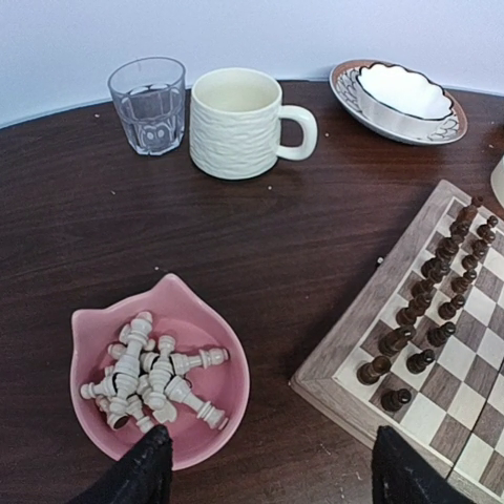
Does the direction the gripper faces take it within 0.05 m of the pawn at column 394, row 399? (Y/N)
N
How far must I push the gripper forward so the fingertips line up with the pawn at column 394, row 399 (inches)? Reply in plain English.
Along the gripper's pointing direction, the pawn at column 394, row 399 lies ahead of the fingertips by 4.0 in.
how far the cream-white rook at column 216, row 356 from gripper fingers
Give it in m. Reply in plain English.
From the fingertips, the distance to the cream-white rook at column 216, row 356 comes to 0.163 m.
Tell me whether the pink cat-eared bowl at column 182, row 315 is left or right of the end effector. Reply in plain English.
Relative to the end effector, the pink cat-eared bowl at column 182, row 315 falls on the left.
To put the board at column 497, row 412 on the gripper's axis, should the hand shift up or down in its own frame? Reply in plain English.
In the gripper's frame, the vertical direction toward the board at column 497, row 412 is down.
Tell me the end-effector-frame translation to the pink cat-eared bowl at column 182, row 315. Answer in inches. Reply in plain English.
Using the gripper's own axes, the move from the fingertips to the pink cat-eared bowl at column 182, row 315 is 2.8 in to the left, 2.4 in down and 6.3 in forward.
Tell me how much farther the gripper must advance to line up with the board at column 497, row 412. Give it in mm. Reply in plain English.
Ignoring sideways offset, the board at column 497, row 412 is ahead of the fingertips along the approach axis by 102 mm.
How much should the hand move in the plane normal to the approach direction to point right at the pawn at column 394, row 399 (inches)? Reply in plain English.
Aligning the claw with the pawn at column 394, row 399 in the gripper's frame takes 3.3 in to the right and 3.6 in down.
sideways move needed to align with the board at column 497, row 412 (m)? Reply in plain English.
The lateral offset of the board at column 497, row 412 from the gripper fingertips is 0.187 m to the right.
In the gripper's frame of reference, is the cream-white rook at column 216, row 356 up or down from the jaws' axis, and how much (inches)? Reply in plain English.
The up/down offset of the cream-white rook at column 216, row 356 from the tool axis, in the end effector's frame, is 3.1 in down.
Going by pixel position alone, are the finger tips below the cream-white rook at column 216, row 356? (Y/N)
Y.
